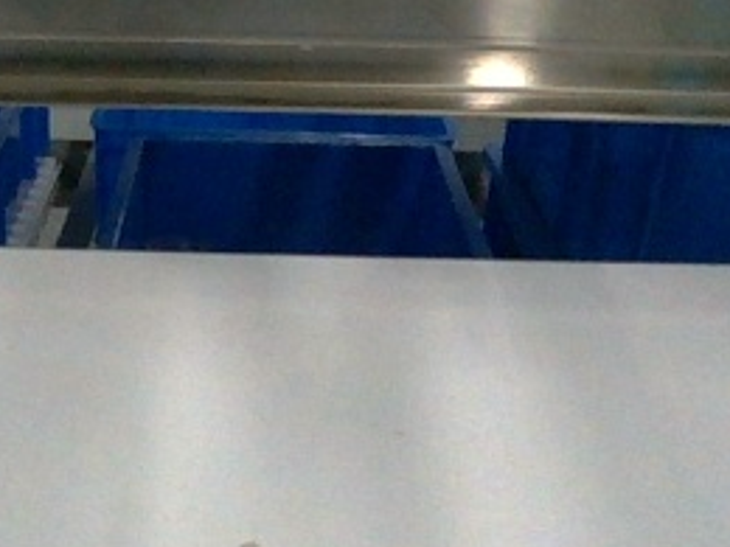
(1) In this picture, how far from the camera is the white table at pixel (228, 385) (centimeters)? Round it.
Solution: Approximately 49 cm.
(2) In this picture, how far from the camera is pixel (428, 537) (centimeters)? Round it.
Solution: Approximately 43 cm.
(3) In this picture, how far from the camera is pixel (102, 332) (centimeters)? Round it.
Solution: Approximately 51 cm.
(4) In this picture, how far from the camera is pixel (453, 208) (centimeters)? Round it.
Solution: Approximately 110 cm.
(5) In this picture, how far from the camera is pixel (211, 321) (centimeters)? Round it.
Solution: Approximately 52 cm.
(6) In this picture, how far from the camera is pixel (397, 245) (centimeters)? Round it.
Solution: Approximately 122 cm.
(7) Camera-to-pixel (641, 138) range (centimeters)? Round it.
Solution: Approximately 86 cm.
